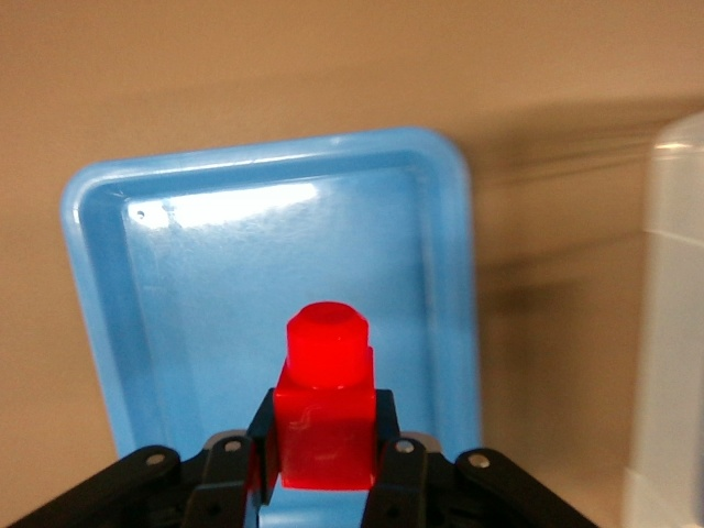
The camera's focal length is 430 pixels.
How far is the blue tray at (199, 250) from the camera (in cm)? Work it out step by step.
True size ≈ 26.4 cm
Edge pixels: (83, 312), (472, 290)
Size in pixels = √((472 − 83)² + (312 − 290)²) = 390 px
Distance = focal length × true size ÷ size in pixels = 430 × 26.4 ÷ 390 = 29.1 cm
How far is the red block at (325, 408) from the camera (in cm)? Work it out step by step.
True size ≈ 6.0 cm
Edge pixels: (325, 303), (325, 488)
Size in pixels = 488 − 303 = 185 px
Distance = focal length × true size ÷ size in pixels = 430 × 6.0 ÷ 185 = 13.9 cm
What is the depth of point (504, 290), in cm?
30.7
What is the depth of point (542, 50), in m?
0.27
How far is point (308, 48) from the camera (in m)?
0.28
